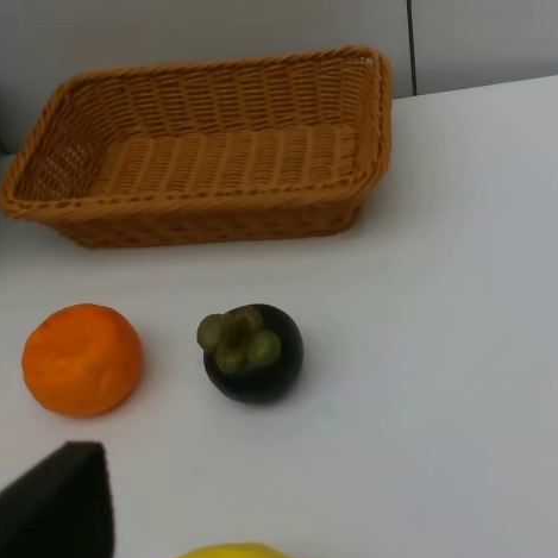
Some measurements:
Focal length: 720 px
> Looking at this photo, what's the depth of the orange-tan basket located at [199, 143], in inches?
Approximately 26.5 in.
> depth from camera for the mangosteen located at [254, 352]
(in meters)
Approximately 0.421 m.
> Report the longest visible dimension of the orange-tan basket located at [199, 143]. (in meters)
Approximately 0.292 m.
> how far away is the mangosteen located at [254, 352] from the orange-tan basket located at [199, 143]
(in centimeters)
Approximately 31.5 cm.
